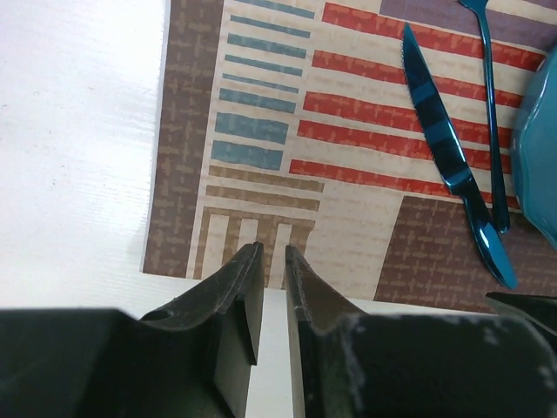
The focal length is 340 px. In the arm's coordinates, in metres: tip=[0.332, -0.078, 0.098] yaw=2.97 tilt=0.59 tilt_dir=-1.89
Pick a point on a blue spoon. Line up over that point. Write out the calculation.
Blue spoon: pixel (501, 219)
Spot straight below the gripper: (264, 197)
Offset right in the image ~ 0.178 m
Offset up in the image ~ -0.020 m
Image right, in the arm's axes = (cos(yaw), sin(yaw)) = (cos(2.97), sin(2.97)) = (-0.985, 0.171)
Image up, in the arm's axes = (-sin(yaw), cos(yaw)) = (-0.171, -0.985)
Move = offset right * image right + offset up * image up = 0.178 * (-0.985, 0.171) + (-0.020) * (-0.171, -0.985) = (-0.172, 0.050) m
New position = tip + move = (0.332, -0.078) + (-0.172, 0.050) = (0.160, -0.028) m
Distance to move = sqrt((-0.172)**2 + 0.050**2) = 0.179 m
Lined up before moving (within 0.02 m)? 0.179 >= 0.02, so no
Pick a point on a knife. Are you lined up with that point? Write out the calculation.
Knife: pixel (441, 139)
Spot straight below the gripper: (264, 197)
Offset right in the image ~ 0.120 m
Offset up in the image ~ 0.039 m
Image right, in the arm's axes = (cos(yaw), sin(yaw)) = (cos(2.97), sin(2.97)) = (-0.985, 0.171)
Image up, in the arm's axes = (-sin(yaw), cos(yaw)) = (-0.171, -0.985)
Move = offset right * image right + offset up * image up = 0.120 * (-0.985, 0.171) + 0.039 * (-0.171, -0.985) = (-0.125, -0.018) m
New position = tip + move = (0.332, -0.078) + (-0.125, -0.018) = (0.207, -0.096) m
Distance to move = sqrt((-0.125)**2 + (-0.018)**2) = 0.126 m
Lined up (within 0.02 m)? 0.126 >= 0.02, so no
